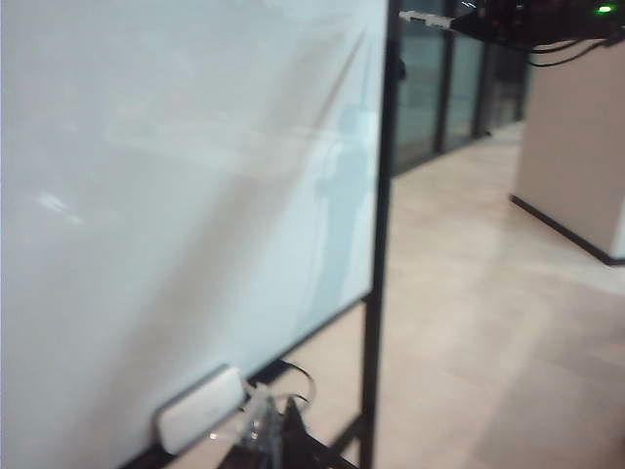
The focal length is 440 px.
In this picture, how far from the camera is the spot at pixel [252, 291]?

64.9 cm

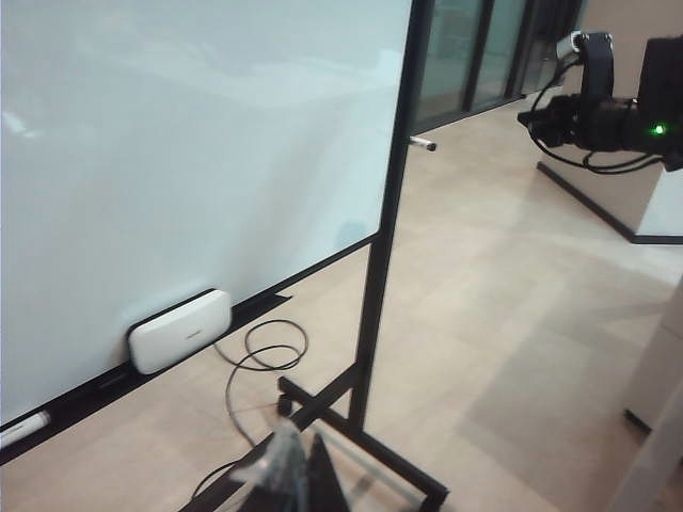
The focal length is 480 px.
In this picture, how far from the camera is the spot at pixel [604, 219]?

287.8 cm

